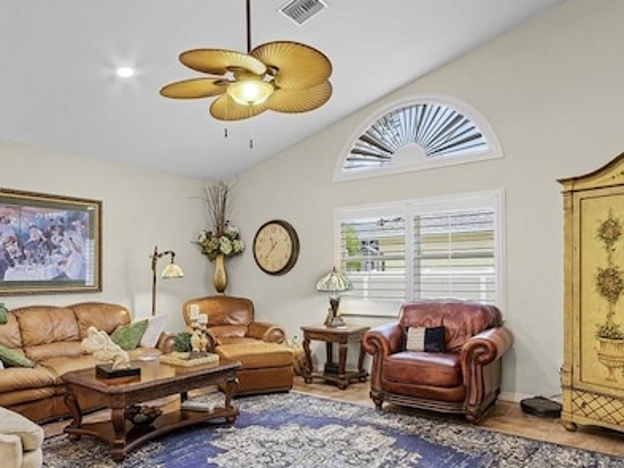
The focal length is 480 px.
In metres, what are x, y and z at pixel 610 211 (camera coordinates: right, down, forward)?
(2.15, -0.14, 3.70)

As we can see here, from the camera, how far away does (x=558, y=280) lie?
4.44 metres

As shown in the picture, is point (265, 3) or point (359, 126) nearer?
point (265, 3)

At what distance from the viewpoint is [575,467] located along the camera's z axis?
3.07 m

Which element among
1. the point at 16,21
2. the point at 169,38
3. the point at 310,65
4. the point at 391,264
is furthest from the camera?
the point at 391,264

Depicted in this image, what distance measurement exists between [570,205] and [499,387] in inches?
70.4

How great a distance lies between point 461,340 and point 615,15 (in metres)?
3.01

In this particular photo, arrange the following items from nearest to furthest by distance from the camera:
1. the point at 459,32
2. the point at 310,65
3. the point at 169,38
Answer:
1. the point at 310,65
2. the point at 169,38
3. the point at 459,32

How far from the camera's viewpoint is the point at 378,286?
5504 millimetres

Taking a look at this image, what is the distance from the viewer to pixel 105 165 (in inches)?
216

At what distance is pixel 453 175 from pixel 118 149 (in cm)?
363

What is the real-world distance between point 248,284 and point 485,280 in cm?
310

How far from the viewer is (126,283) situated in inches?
221

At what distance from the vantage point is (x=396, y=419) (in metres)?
3.99

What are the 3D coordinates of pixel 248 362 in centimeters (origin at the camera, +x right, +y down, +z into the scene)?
(-64, 129, 465)

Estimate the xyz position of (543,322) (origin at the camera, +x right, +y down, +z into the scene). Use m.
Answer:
(2.09, 0.83, 4.49)

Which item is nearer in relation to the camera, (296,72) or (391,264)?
(296,72)

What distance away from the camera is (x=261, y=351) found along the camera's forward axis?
477 centimetres

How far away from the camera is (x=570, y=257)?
389 cm

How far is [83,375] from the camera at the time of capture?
335 cm

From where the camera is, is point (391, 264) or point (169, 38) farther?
point (391, 264)

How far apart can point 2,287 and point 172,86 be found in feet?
10.5

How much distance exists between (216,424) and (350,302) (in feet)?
7.96
